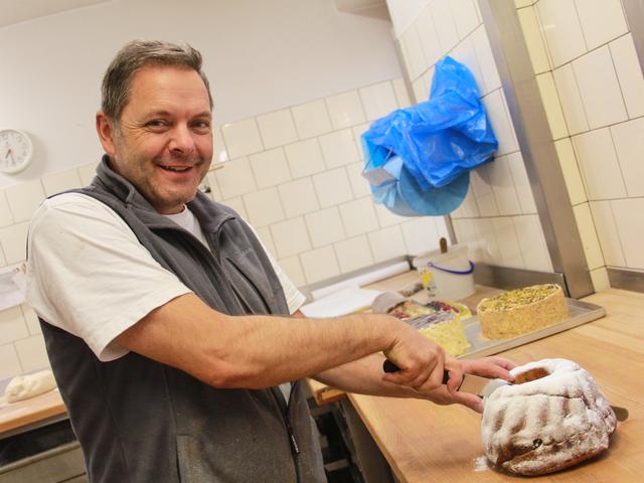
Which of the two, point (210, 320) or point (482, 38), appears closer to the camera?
point (210, 320)

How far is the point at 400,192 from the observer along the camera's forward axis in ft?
7.48

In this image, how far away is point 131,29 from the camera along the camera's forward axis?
3.57 m

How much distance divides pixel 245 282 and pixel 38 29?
2894mm

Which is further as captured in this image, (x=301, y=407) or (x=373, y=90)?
(x=373, y=90)

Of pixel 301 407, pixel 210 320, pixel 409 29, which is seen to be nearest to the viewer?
pixel 210 320

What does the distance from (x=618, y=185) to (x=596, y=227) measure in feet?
0.70

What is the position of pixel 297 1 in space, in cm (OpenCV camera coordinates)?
(-14, -141, 365)

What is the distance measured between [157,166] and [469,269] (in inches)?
64.0

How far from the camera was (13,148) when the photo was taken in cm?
347

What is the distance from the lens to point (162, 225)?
3.79 feet

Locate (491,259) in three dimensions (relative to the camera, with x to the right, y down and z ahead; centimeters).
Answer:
(70, 7, 256)

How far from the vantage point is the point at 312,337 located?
1.02 m

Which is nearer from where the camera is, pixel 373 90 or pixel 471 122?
pixel 471 122

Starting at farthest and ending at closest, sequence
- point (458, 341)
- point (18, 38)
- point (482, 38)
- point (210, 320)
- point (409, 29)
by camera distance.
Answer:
point (18, 38) > point (409, 29) > point (482, 38) > point (458, 341) > point (210, 320)

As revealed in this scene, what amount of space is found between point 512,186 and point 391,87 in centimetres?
172

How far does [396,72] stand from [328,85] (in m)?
0.42

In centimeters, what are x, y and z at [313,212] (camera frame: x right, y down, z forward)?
(-5, -17, 368)

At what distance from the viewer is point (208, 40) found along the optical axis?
11.8 ft

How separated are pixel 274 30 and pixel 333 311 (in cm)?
179

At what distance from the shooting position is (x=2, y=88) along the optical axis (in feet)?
11.5

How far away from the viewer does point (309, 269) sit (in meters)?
3.68

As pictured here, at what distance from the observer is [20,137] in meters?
3.47
